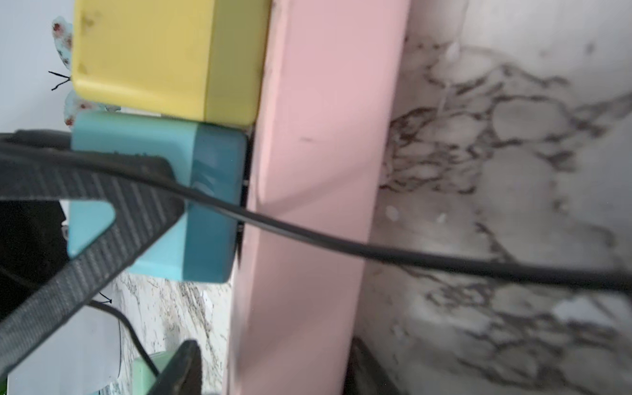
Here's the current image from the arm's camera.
depth at the spot at (177, 240)	81 mm
depth at the spot at (180, 44)	69 mm
depth at the spot at (483, 69)	76 mm
depth at the spot at (69, 390)	357 mm
depth at the spot at (17, 352)	73 mm
